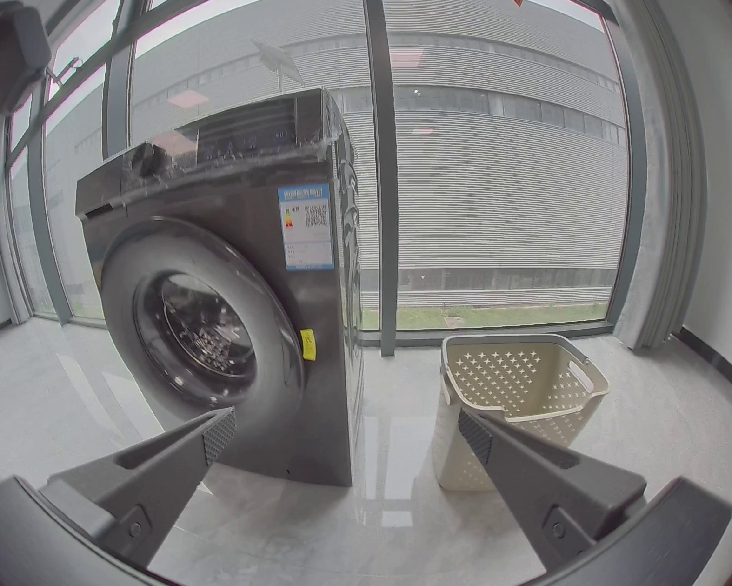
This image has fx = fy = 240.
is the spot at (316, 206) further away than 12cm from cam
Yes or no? Yes
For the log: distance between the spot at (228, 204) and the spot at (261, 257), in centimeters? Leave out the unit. 8.8
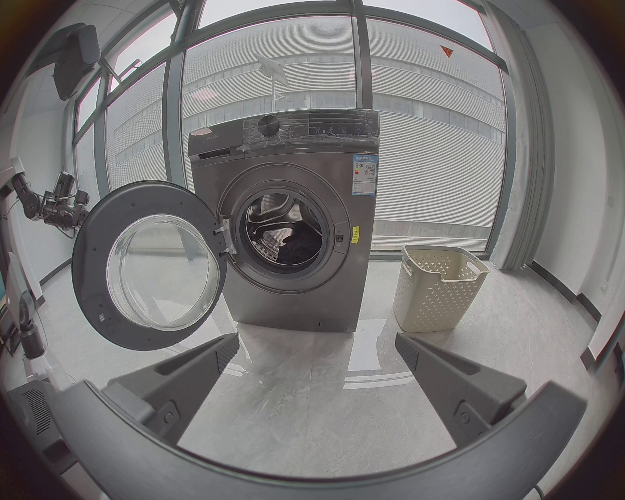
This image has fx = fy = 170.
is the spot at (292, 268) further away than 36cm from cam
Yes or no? Yes
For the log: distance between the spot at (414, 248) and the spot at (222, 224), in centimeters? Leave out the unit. 84.0
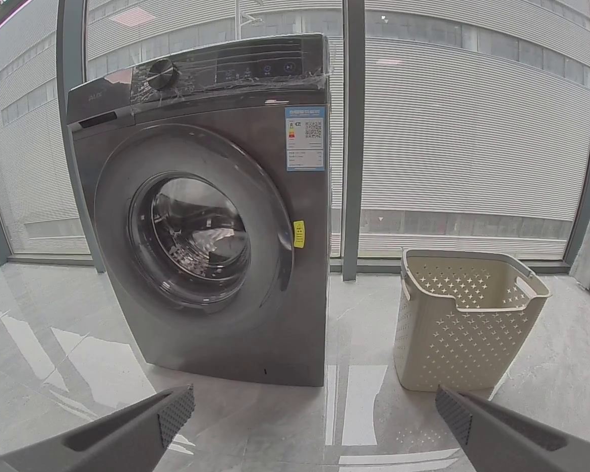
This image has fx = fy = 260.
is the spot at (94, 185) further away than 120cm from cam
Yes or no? No
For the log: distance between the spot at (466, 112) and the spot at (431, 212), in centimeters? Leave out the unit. 48.8
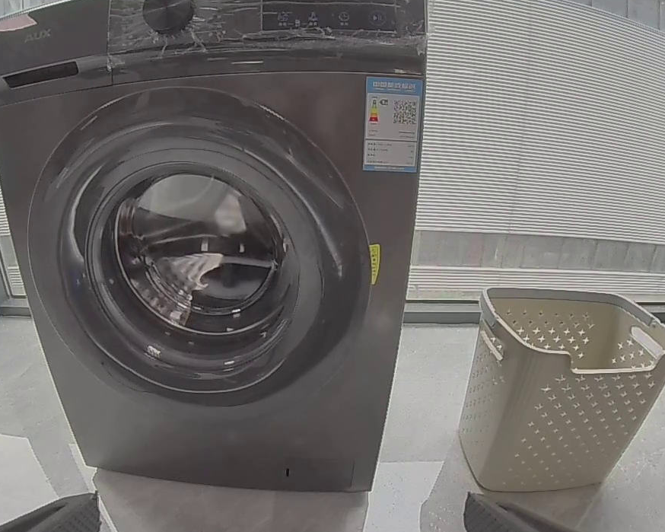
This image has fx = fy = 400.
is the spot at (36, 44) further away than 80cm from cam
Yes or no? No
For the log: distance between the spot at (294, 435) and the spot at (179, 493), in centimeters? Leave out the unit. 28.1
